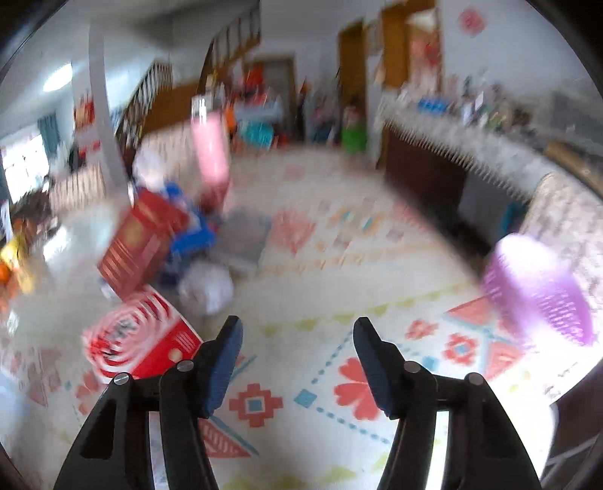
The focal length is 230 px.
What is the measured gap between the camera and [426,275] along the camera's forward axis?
0.213m

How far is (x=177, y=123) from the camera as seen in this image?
2.821 metres

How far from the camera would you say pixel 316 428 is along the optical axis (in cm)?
11.8

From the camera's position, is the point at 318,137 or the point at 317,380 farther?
the point at 318,137

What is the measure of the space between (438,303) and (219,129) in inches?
19.07

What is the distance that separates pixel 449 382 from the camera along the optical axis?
0.206ft

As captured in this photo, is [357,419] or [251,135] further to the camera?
[251,135]

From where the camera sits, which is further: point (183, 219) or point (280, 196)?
point (280, 196)

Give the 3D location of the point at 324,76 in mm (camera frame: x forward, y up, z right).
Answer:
(3510, 3648, 538)

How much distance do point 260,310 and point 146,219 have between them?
0.407 ft

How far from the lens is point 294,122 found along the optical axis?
400.3 centimetres

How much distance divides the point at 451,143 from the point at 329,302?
1151 millimetres

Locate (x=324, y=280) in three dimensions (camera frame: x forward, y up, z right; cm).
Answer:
(21.9, -1.9, 2.5)

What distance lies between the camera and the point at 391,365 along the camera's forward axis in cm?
7.4

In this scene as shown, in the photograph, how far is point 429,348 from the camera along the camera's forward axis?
0.502 feet

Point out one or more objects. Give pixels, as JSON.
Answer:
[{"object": "purple basket", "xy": [539, 287]}]

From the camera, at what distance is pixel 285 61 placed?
3364 millimetres

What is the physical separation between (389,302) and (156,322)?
0.609ft
